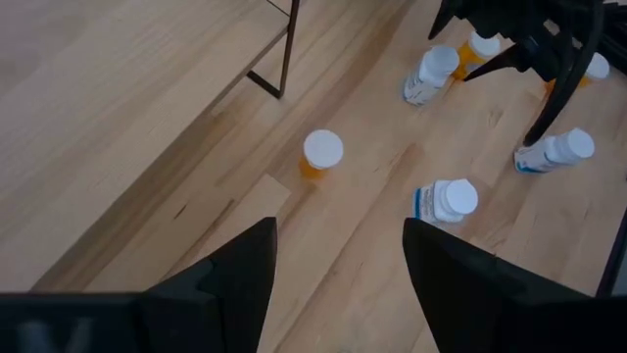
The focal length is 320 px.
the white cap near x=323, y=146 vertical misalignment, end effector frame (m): down by 0.03
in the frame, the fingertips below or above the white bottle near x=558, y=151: below
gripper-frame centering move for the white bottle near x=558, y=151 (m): right by 0.31, then down by 0.05
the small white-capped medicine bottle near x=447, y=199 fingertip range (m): 0.28
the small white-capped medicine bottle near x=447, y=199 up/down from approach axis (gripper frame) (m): down by 0.09
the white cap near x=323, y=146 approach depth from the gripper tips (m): 0.25
